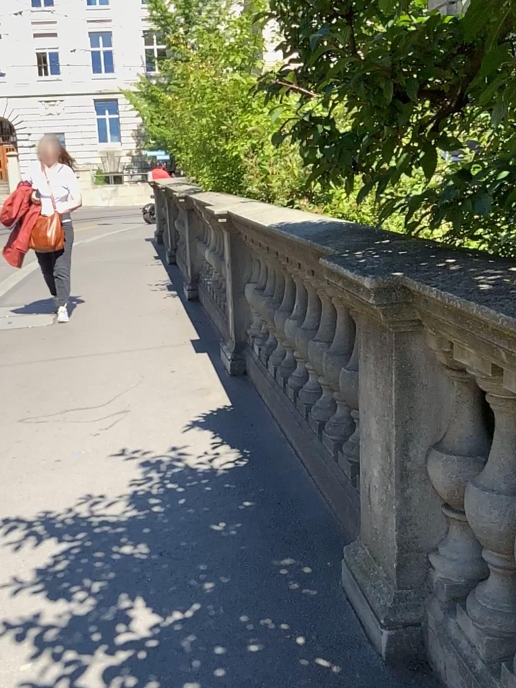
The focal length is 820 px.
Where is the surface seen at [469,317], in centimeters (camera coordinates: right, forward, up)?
(41, 163, 5)

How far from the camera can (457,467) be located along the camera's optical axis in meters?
2.06

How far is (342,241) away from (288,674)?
1.31 meters

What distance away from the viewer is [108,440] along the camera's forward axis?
415 cm

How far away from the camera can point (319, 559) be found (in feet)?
9.16

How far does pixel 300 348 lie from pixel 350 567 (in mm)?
1457

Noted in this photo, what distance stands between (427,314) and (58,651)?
1434 millimetres

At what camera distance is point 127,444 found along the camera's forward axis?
407 centimetres

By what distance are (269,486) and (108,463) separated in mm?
847

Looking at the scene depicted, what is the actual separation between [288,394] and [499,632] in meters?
2.17

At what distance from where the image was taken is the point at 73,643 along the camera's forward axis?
7.70ft

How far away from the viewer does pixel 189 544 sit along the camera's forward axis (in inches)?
116

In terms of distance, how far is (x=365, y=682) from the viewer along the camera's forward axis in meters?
2.10

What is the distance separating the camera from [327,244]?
2680 mm

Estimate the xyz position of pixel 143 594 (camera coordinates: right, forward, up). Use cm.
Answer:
(-37, 261, -82)

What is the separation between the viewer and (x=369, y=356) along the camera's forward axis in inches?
87.5

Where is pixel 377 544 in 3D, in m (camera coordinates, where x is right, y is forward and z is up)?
(0.33, 2.26, -0.56)
